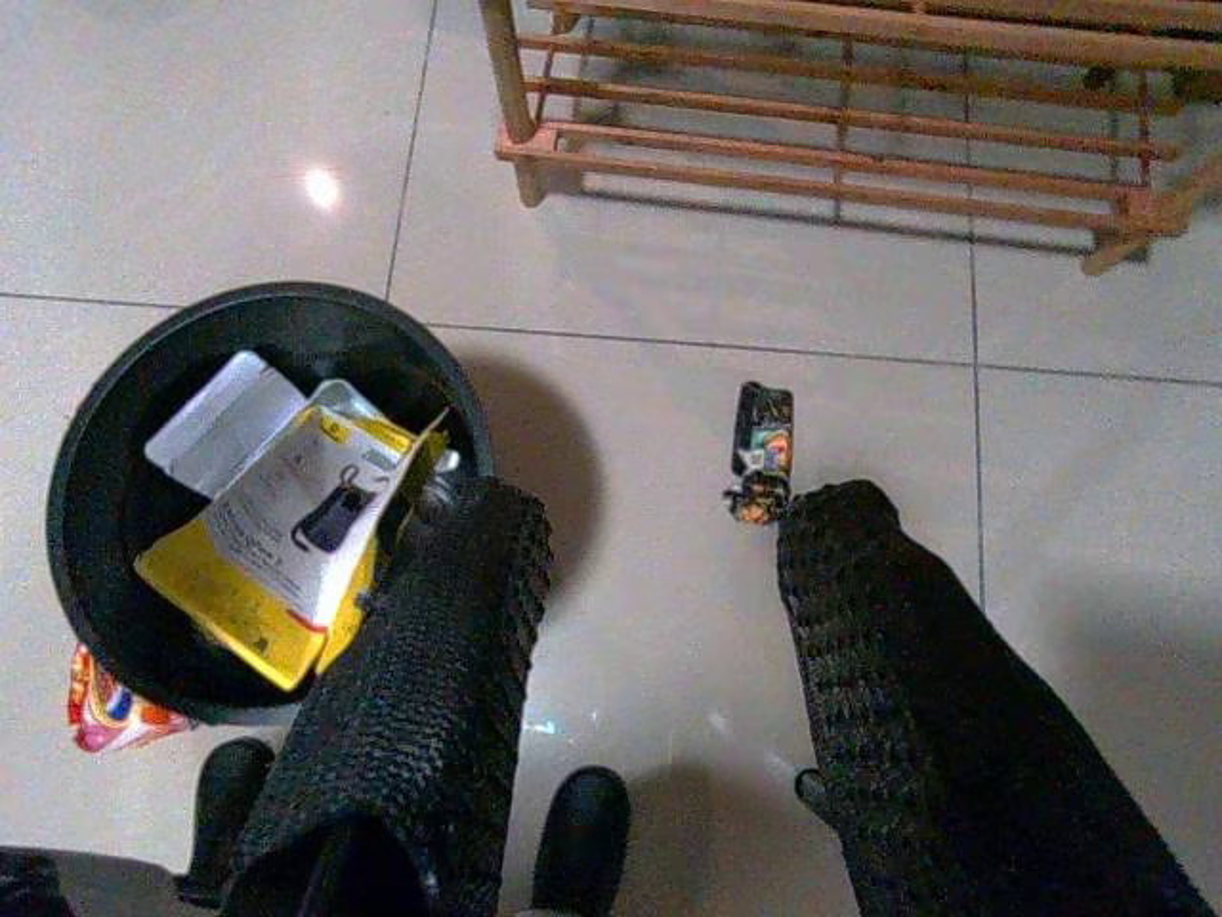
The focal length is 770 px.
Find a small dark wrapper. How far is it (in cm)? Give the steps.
Position in the image: (760, 451)
Opposite edges: (753, 522), (772, 389)
Size in the image = √((772 - 753)² + (522 - 389)²) = 134 px
Physical size ≈ 11.8 cm
Depth = focal length · physical size / size in the image = 770 · 11.8 / 134 = 67.8 cm
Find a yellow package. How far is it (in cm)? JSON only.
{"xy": [306, 537], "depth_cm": 48.2}
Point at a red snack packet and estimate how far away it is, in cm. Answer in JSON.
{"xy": [107, 703], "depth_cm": 63.2}
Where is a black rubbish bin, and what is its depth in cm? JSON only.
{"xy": [115, 383], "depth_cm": 45.6}
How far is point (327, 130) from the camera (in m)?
0.769
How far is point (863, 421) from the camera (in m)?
0.688
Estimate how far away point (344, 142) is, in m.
0.765
